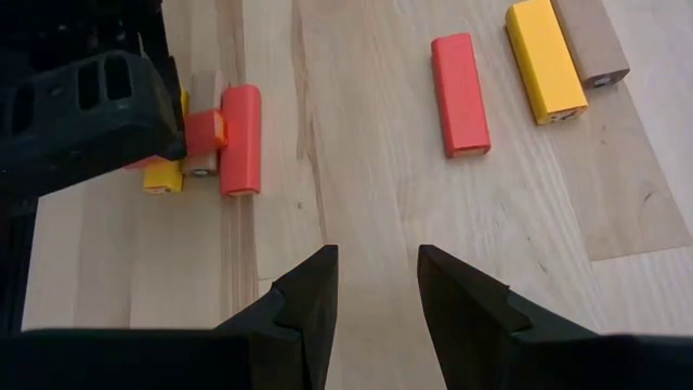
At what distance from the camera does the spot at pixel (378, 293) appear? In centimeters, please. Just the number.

20.2

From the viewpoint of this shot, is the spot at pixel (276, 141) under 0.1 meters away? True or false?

False.

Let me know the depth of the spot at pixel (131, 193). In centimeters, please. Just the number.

25.9

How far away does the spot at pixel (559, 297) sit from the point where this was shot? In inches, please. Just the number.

7.1

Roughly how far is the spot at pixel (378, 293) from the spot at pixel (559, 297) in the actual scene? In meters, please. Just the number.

0.095

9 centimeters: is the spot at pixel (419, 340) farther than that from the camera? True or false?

True.

